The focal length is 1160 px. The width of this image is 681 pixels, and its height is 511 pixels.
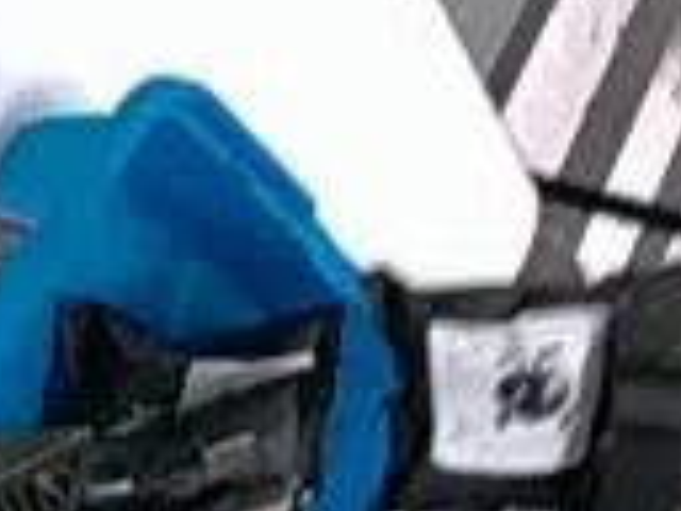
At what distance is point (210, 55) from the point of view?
0.52 meters

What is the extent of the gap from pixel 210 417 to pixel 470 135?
1.065ft

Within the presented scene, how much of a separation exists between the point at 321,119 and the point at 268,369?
15.2cm

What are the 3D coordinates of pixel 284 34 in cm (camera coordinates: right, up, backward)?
(-2.5, 10.7, -56.0)

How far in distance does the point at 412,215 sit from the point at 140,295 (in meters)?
0.23

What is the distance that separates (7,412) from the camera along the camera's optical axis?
46.4cm

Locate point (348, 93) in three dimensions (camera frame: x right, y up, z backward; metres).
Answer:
(0.006, 0.087, -0.617)

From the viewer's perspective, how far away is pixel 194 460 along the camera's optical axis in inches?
18.70

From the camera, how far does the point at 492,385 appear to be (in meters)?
0.39

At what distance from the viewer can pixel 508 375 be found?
388 mm

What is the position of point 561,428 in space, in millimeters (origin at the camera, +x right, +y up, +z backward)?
(75, -58, -387)

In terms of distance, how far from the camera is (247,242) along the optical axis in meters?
0.51

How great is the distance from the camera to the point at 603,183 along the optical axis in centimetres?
309.7

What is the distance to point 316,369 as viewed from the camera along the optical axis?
54.0cm

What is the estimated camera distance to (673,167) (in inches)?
140.23
